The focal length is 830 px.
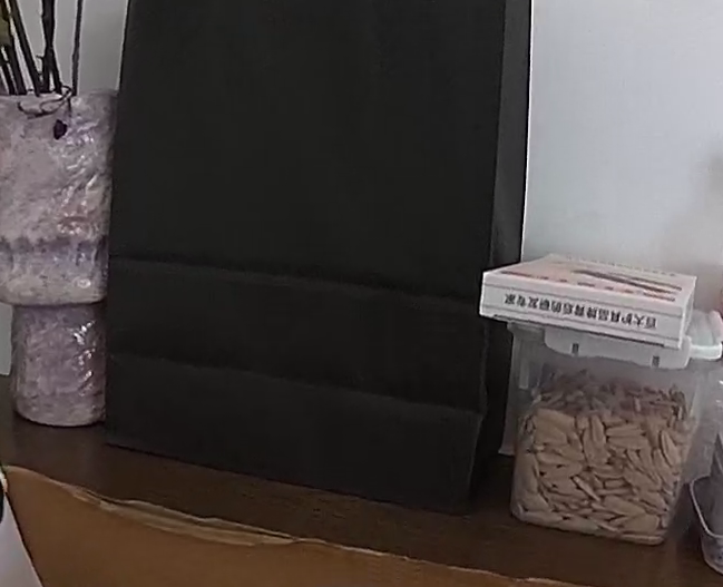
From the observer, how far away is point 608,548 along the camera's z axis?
1.444 ft

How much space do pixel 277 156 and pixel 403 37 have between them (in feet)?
0.339

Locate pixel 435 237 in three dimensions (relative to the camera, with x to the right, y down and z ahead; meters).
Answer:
(0.040, -0.031, 0.459)

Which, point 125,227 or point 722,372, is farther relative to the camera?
point 125,227

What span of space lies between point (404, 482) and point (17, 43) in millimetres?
404

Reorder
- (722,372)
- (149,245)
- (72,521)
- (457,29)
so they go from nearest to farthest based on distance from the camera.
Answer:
(72,521), (457,29), (722,372), (149,245)

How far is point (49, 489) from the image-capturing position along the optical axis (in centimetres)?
32.9

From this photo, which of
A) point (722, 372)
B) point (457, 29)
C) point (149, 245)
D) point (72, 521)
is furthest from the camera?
point (149, 245)

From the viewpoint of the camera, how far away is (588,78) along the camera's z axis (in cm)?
52.8

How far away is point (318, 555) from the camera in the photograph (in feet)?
0.954

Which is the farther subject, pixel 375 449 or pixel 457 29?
pixel 375 449

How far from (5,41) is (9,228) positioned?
0.134m

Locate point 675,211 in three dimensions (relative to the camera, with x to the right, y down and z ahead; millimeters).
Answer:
(208, -60, 525)

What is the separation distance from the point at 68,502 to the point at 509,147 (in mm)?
295

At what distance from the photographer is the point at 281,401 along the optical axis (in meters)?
0.506

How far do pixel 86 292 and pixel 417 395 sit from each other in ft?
0.794

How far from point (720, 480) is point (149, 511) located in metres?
0.306

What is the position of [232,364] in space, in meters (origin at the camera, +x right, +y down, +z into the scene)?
(-0.081, 0.044, 0.516)

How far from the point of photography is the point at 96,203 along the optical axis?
21.47 inches

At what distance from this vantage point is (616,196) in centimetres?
53.7

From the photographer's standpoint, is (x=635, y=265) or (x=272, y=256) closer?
(x=272, y=256)

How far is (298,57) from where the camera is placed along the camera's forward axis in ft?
1.573

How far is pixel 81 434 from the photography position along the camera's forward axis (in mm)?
566
